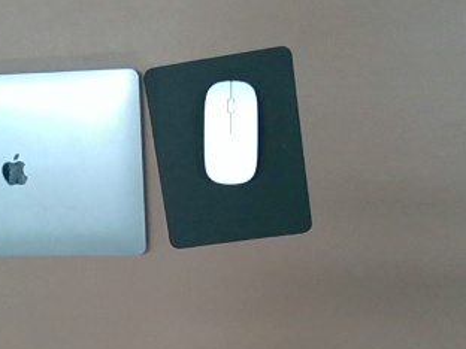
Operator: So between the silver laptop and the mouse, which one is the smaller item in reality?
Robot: the mouse
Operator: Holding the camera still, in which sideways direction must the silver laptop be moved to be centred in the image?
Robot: right
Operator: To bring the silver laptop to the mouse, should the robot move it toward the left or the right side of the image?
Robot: right
